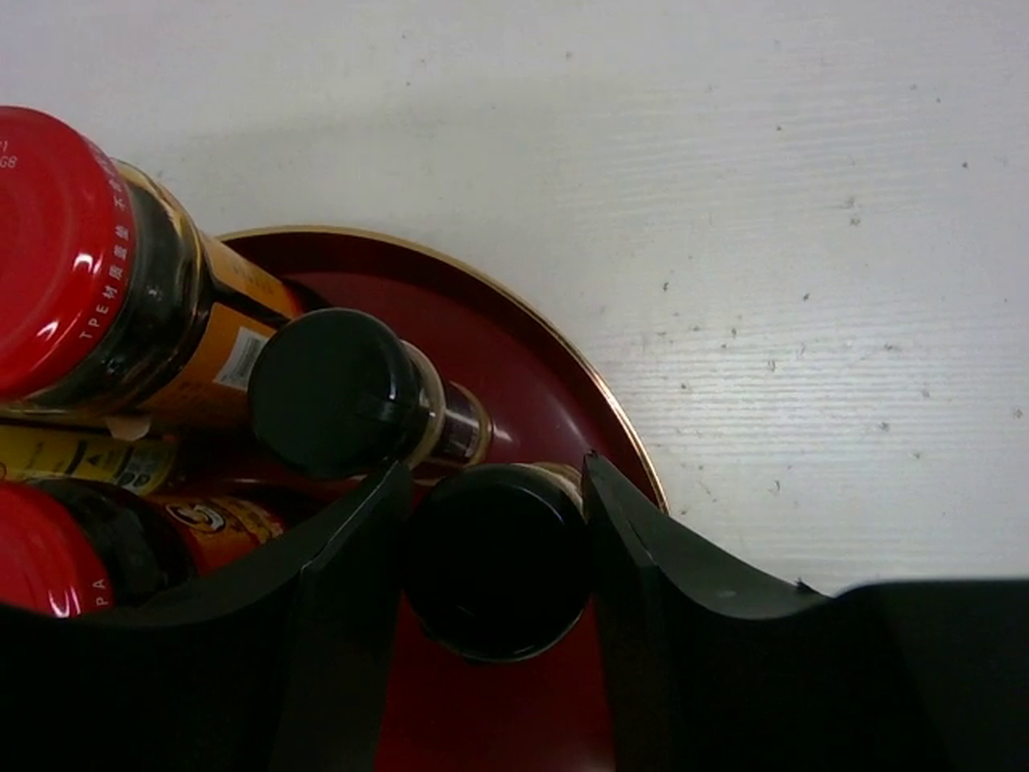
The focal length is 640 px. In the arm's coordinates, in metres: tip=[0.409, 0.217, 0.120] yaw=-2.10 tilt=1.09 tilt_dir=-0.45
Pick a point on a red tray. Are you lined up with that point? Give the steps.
Red tray: pixel (534, 714)
Where the gripper would land, going straight down: (496, 473)
Offset right in the image: about -0.007 m (measured in the arm's xy plane; from this camera angle, the point appears right of the landing spot)
Offset up in the image: about -0.078 m
Image right, in the arm's axes = (cos(yaw), sin(yaw)) = (cos(-2.10), sin(-2.10)) = (-0.505, -0.863)
Image up, in the arm's axes = (-sin(yaw), cos(yaw)) = (0.863, -0.505)
Move = offset right * image right + offset up * image up = -0.007 * (-0.505, -0.863) + (-0.078) * (0.863, -0.505) = (-0.064, 0.045) m
Target = tip + move = (0.409, 0.217) + (-0.064, 0.045) = (0.345, 0.262) m
Distance to move = sqrt((-0.064)^2 + 0.045^2) = 0.078 m
Lined up (within 0.02 m)? 0.078 >= 0.02, so no
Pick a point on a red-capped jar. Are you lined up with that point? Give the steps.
Red-capped jar: pixel (131, 312)
Where the gripper would land, going straight down: (496, 473)
Offset right in the image: about -0.074 m
Offset up in the image: about 0.034 m
Image right, in the arm's axes = (cos(yaw), sin(yaw)) = (cos(-2.10), sin(-2.10)) = (-0.505, -0.863)
Image up, in the arm's axes = (-sin(yaw), cos(yaw)) = (0.863, -0.505)
Move = offset right * image right + offset up * image up = -0.074 * (-0.505, -0.863) + 0.034 * (0.863, -0.505) = (0.067, 0.047) m
Target = tip + move = (0.409, 0.217) + (0.067, 0.047) = (0.476, 0.264) m
Distance to move = sqrt(0.067^2 + 0.047^2) = 0.082 m
Lined up (within 0.02 m)? 0.082 >= 0.02, so no
